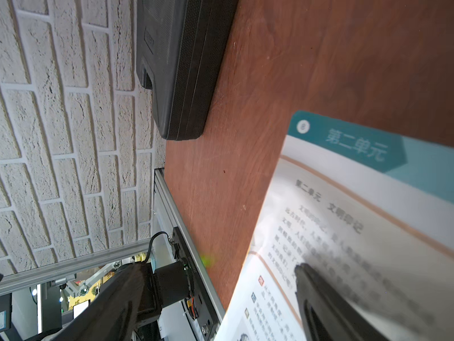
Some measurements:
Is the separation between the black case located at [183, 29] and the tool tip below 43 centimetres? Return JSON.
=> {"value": true}
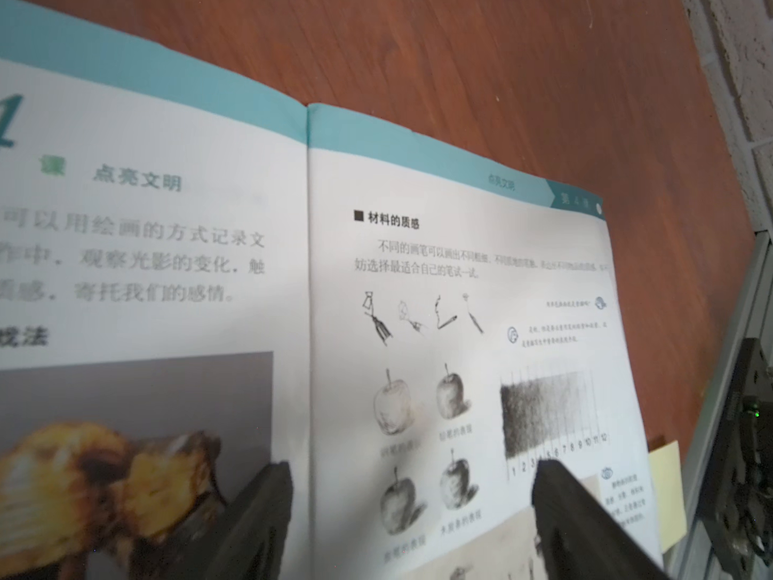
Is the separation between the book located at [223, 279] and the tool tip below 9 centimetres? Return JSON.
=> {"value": true}
